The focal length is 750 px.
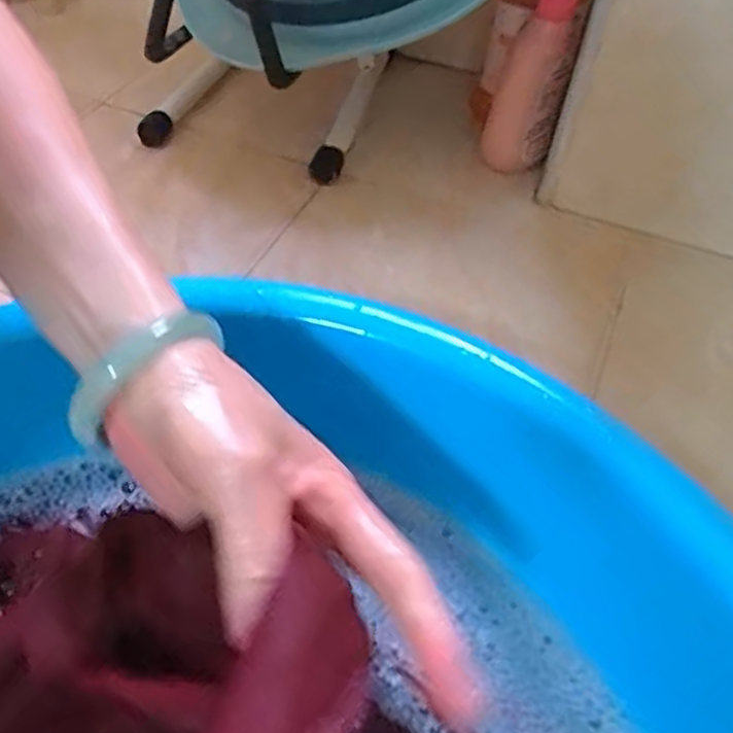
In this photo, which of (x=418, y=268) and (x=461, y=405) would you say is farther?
(x=418, y=268)

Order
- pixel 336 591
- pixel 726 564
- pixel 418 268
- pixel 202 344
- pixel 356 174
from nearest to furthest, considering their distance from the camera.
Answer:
pixel 336 591 → pixel 202 344 → pixel 726 564 → pixel 418 268 → pixel 356 174

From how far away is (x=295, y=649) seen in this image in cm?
22.8

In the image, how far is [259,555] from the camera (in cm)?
23.7

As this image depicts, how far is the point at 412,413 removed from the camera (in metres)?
0.399

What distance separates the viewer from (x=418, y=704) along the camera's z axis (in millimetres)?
362

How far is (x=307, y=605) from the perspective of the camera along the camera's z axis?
0.236 meters

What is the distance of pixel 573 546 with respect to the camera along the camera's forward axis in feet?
1.233

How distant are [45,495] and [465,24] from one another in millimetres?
726

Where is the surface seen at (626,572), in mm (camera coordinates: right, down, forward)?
(111, 88, 360)

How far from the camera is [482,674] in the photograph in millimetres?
375

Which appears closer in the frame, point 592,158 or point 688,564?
point 688,564

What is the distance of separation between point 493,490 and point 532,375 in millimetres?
62

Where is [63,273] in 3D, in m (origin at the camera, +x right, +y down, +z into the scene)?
(-0.118, -0.036, 0.275)

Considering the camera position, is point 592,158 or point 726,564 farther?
point 592,158

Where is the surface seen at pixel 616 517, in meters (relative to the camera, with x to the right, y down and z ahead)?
(0.106, 0.063, 0.353)

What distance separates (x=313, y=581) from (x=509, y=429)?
159 millimetres

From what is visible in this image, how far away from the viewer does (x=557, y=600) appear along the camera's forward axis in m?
0.390

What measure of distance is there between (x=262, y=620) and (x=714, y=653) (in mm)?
200

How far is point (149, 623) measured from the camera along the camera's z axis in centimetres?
27.2

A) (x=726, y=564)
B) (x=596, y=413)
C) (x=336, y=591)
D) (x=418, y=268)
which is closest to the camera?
(x=336, y=591)

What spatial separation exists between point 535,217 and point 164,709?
602 mm

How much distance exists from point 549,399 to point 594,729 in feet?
0.474
